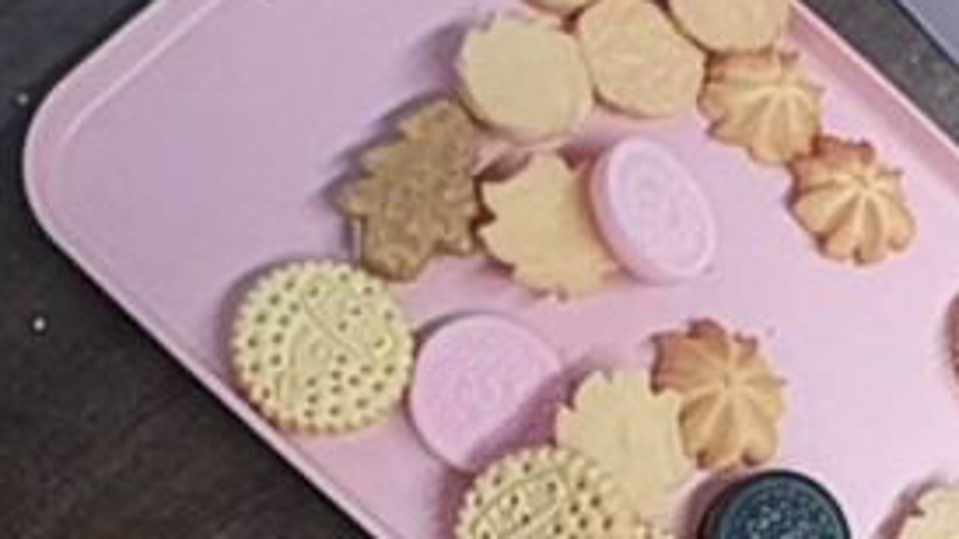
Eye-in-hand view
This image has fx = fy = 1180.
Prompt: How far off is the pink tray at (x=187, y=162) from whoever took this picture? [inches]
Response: 12.7 in

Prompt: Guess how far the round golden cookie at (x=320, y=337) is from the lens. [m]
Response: 0.305 m

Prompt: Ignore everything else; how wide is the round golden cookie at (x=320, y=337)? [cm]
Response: 4.7 cm

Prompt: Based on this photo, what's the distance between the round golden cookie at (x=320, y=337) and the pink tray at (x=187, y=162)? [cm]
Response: 6.6 cm

